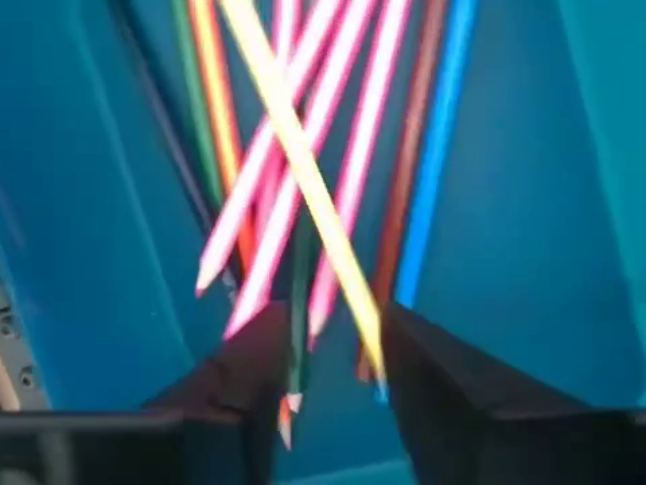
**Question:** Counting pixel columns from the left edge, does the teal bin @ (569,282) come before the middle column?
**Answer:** no

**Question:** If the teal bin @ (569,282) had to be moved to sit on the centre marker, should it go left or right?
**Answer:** left

